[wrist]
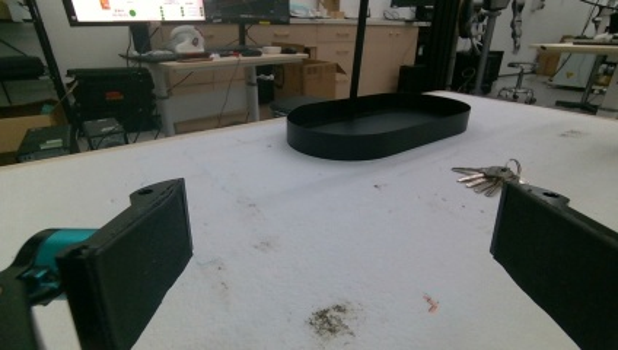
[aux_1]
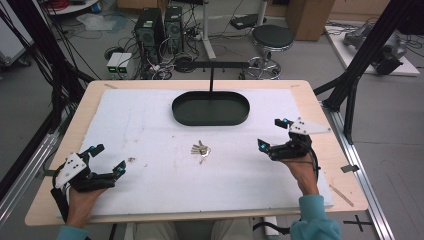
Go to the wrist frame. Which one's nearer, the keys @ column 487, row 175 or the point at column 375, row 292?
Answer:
the point at column 375, row 292
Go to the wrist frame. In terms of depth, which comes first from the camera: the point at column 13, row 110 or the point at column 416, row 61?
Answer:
the point at column 13, row 110
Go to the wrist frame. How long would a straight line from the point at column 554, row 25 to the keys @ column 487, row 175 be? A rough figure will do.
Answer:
3.5 metres
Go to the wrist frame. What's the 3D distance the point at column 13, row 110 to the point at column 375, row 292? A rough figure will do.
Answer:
2.4 metres
